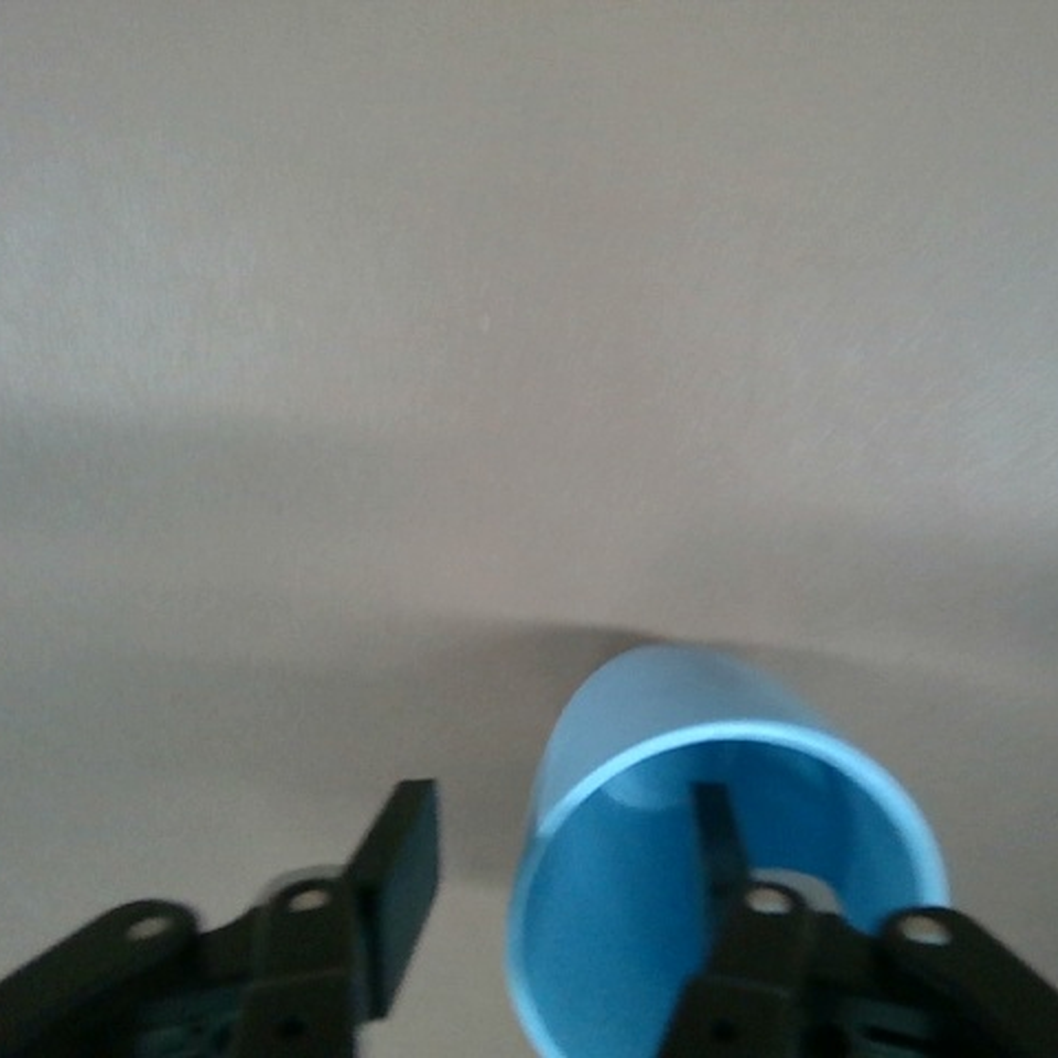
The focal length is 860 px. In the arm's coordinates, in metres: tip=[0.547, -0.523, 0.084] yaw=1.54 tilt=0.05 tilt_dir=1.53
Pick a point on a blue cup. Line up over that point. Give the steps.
Blue cup: at (638, 904)
Spot straight below the gripper: (559, 861)
Offset right in the picture ≈ 0.018 m
Offset up in the picture ≈ -0.029 m
Picture right, in the arm's axes = (cos(yaw), sin(yaw)) = (cos(1.54), sin(1.54)) = (0.031, 1.000)
Picture up, in the arm's axes = (-sin(yaw), cos(yaw)) = (-1.000, 0.031)
Move = offset right * picture right + offset up * picture up = 0.018 * (0.031, 1.000) + (-0.029) * (-1.000, 0.031) = (0.030, 0.017) m
New position = tip + move = (0.547, -0.523) + (0.030, 0.017) = (0.577, -0.506) m
Distance to move = sqrt(0.030^2 + 0.017^2) = 0.034 m
Lined up already (within 0.02 m)? 0.034 >= 0.02, so no
